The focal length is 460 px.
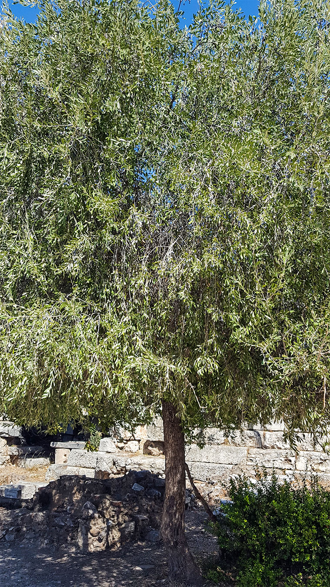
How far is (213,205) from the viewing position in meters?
4.50

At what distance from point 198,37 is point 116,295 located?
3.25 meters

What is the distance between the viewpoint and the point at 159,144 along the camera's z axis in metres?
5.00

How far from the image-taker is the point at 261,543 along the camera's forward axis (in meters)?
6.54

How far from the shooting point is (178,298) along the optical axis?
479cm

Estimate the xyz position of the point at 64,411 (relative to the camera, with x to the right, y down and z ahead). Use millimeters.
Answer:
(-1187, 1400, 5469)

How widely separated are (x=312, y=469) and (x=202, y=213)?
36.7 ft

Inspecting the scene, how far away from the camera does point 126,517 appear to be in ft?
33.5

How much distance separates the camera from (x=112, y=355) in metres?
4.53

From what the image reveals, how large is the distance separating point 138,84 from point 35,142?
1.30 m

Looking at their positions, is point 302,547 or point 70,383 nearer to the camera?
point 70,383

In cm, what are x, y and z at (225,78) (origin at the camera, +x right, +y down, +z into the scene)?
(67, -241, 520)

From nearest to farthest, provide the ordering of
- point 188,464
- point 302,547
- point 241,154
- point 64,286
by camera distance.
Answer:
1. point 241,154
2. point 64,286
3. point 302,547
4. point 188,464

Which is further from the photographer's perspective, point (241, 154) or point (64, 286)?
point (64, 286)

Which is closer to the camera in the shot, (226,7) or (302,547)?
(226,7)

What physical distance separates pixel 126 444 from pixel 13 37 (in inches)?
511

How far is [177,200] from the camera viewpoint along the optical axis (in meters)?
4.93

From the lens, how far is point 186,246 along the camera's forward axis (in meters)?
4.84

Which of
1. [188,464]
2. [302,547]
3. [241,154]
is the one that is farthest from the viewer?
[188,464]

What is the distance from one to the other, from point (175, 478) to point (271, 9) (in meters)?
6.45

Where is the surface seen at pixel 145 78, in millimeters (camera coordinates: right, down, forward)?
(-219, -2355, 5059)

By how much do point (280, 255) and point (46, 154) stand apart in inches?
102

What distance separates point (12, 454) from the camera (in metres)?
17.2
